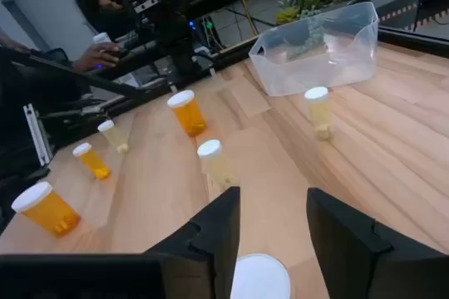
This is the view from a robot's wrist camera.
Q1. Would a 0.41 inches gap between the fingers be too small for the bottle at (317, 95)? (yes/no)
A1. Yes

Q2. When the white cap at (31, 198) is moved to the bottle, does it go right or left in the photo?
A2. right

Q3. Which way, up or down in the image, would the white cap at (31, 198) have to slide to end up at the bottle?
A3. up

